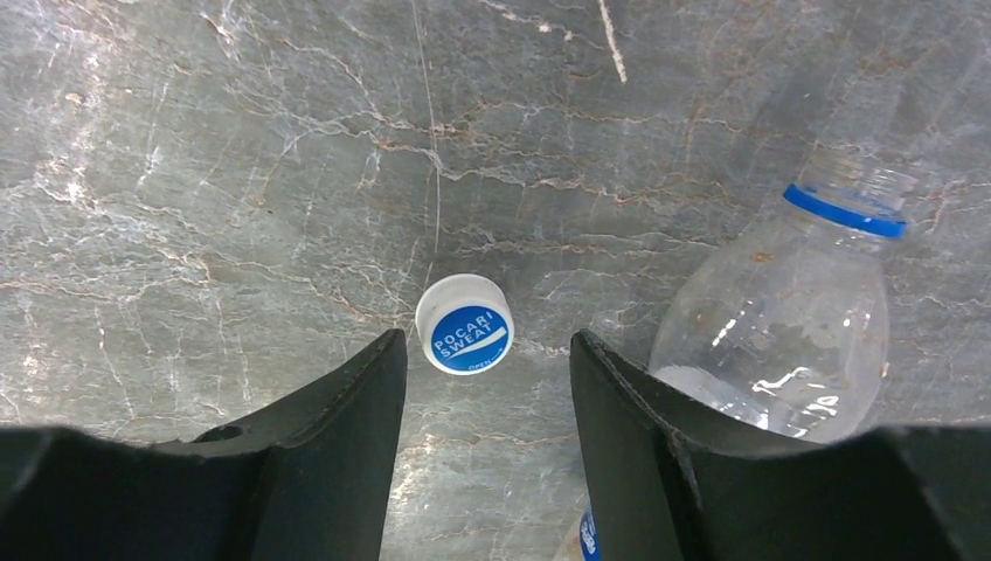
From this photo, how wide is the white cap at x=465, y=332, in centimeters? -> 2.8
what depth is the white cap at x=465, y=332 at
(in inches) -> 6.1
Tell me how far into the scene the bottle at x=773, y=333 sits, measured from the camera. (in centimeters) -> 14.5
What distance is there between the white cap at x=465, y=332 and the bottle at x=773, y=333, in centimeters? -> 9.0
